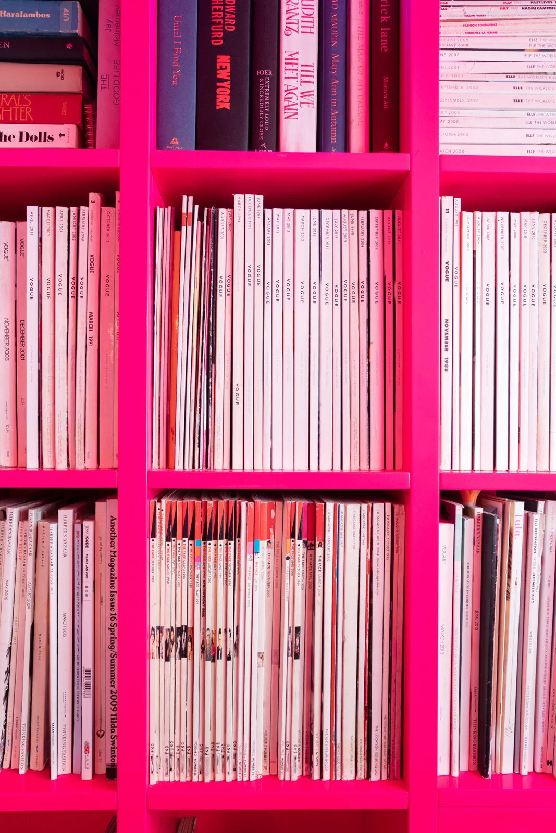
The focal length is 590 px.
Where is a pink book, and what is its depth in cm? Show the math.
Position in the image: (93, 338)
Endpoints: (90, 466), (95, 193)
Size in pixels = √((95 − 90)² + (466 − 193)²) = 273 px
Physical size ≈ 28.3 cm
Depth = focal length × physical size / size in pixels = 590 × 28.3 / 273 = 61.2 cm
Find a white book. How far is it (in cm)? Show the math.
Position in the image: (349, 641)
Endpoints: (347, 779), (351, 504)
Size in pixels = √((351 − 347)² + (779 − 504)²) = 275 px
Physical size ≈ 28.2 cm
Depth = focal length × physical size / size in pixels = 590 × 28.2 / 275 = 60.5 cm
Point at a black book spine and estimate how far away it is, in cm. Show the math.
Position in the image: (487, 637)
Endpoints: (485, 777), (487, 510)
Size in pixels = √((487 − 485)² + (777 − 510)²) = 267 px
Physical size ≈ 27.8 cm
Depth = focal length × physical size / size in pixels = 590 × 27.8 / 267 = 61.4 cm
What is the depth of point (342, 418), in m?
0.618
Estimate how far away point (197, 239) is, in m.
0.617
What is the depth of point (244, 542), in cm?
60.7
